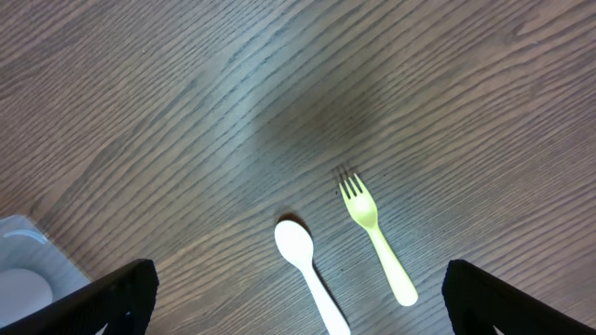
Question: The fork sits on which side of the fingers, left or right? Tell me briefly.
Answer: right

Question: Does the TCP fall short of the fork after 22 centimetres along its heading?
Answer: Nope.

